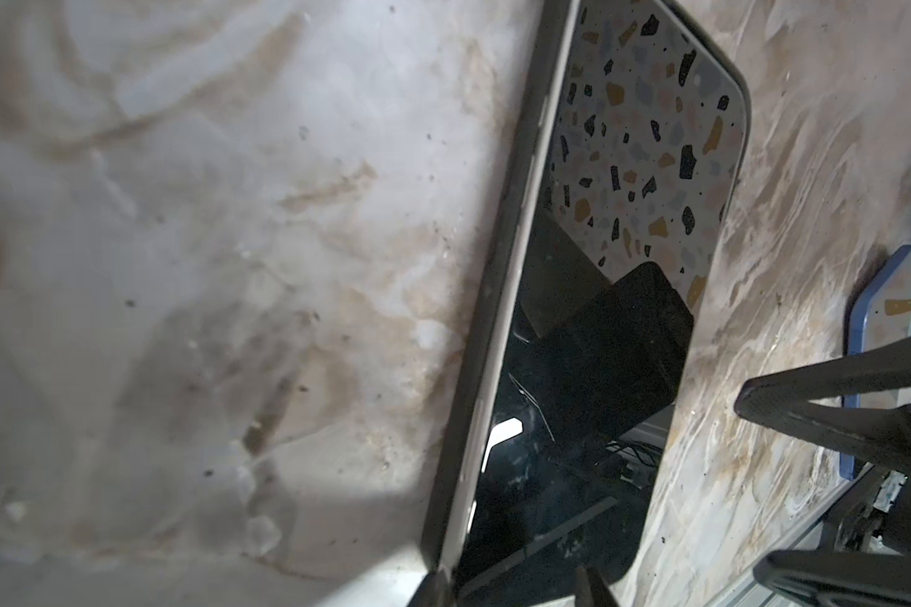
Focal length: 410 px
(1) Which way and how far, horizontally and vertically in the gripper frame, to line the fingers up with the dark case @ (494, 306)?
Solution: 0.4 centimeters to the left and 5.2 centimeters up.
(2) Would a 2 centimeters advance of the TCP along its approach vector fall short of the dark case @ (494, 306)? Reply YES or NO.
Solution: YES.
